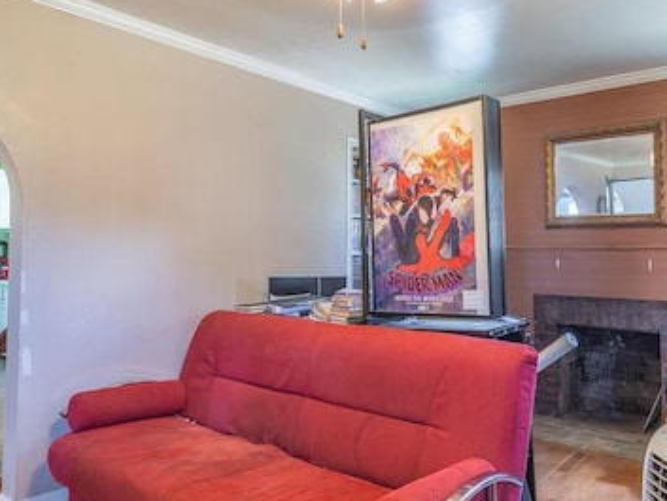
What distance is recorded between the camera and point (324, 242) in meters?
4.23

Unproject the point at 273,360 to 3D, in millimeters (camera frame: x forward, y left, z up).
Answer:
(2764, 274, -531)

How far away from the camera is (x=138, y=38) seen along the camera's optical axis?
317cm

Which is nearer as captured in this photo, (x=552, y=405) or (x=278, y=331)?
(x=278, y=331)

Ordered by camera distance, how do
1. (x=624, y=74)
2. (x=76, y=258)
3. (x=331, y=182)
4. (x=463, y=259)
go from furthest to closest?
(x=331, y=182) → (x=624, y=74) → (x=76, y=258) → (x=463, y=259)

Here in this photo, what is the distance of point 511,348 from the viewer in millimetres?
1908

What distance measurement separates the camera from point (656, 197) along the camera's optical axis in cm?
349

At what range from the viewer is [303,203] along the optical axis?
4.07m

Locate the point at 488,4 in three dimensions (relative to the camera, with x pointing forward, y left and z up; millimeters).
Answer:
(2623, -791, 1248)

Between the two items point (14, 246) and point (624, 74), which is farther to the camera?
point (624, 74)

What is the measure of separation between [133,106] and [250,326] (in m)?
1.37

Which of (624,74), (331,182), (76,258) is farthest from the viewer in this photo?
(331,182)

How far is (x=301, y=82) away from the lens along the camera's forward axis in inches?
158

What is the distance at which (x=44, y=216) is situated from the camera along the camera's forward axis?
2841 millimetres

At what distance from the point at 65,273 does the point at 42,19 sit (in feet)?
4.06

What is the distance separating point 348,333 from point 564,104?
2.71 metres

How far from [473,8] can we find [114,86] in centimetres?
195

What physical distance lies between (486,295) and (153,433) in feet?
5.42

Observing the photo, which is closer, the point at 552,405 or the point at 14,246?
the point at 14,246

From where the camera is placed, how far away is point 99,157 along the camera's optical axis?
3025 mm

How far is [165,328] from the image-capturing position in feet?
10.9

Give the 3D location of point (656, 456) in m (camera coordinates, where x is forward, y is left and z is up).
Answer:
(1.49, -0.95, -0.60)

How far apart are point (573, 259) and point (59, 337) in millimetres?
3328
